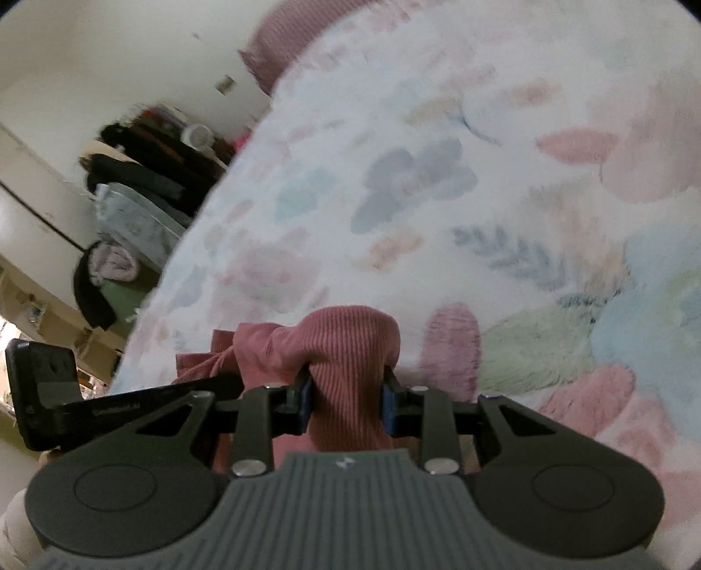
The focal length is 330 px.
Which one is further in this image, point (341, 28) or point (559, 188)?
point (341, 28)

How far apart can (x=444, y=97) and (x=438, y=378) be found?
42.3 cm

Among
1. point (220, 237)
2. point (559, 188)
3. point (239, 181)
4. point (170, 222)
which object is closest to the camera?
point (559, 188)

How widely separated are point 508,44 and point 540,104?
0.241 m

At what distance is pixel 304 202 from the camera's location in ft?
1.753

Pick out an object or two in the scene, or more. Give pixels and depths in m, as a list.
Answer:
- mauve dotted pillow (281, 48): 1.591 m

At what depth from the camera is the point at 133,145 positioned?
79.28 inches

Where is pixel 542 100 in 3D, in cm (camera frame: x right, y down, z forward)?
(22.3, -22.5, 27.9)

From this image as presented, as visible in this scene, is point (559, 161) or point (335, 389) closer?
point (335, 389)

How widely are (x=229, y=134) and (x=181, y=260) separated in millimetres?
2196

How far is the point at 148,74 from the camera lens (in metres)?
1.996

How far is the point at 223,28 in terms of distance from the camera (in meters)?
1.717

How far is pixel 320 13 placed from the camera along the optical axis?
1.329 metres

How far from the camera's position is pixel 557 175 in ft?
0.751

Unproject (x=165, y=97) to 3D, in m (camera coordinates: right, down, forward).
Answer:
(-1.633, -1.784, 2.233)

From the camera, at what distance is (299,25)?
143.7 cm

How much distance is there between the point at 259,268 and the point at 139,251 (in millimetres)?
1929

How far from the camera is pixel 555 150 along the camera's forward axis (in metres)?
0.241
